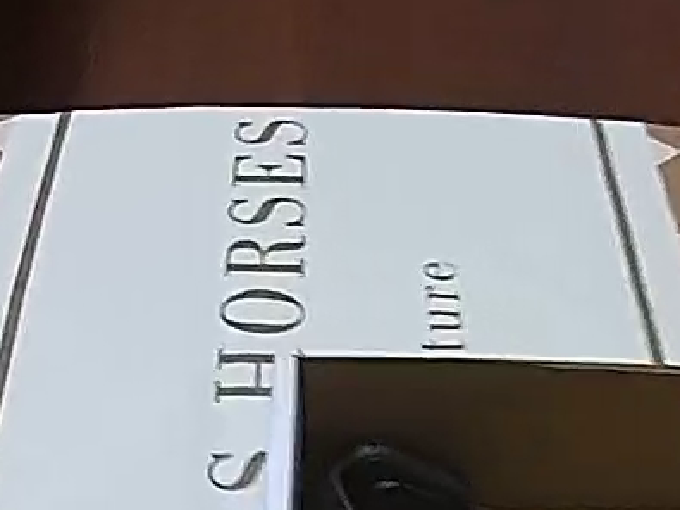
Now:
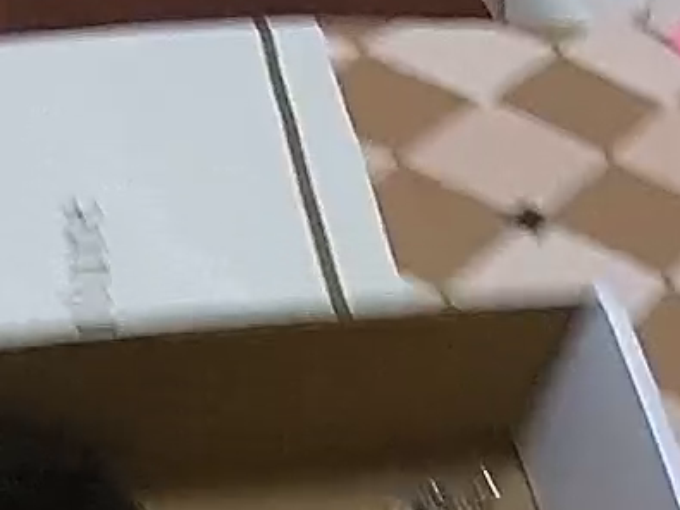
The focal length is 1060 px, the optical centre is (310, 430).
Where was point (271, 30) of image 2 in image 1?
[601, 125]
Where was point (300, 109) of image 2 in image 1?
[628, 198]
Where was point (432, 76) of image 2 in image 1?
out of view
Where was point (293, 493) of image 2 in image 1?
out of view
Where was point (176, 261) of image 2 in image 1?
[521, 320]
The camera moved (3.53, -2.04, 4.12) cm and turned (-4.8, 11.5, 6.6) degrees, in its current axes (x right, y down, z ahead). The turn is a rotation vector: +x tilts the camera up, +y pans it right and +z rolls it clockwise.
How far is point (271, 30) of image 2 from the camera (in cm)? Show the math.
Same point in image 1: (601, 125)
Lens distortion: too large to triangulate
Estimated depth ~ 38.8 cm
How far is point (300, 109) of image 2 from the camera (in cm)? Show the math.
Same point in image 1: (628, 198)
Lens distortion: too large to triangulate
Estimated depth ~ 36.7 cm
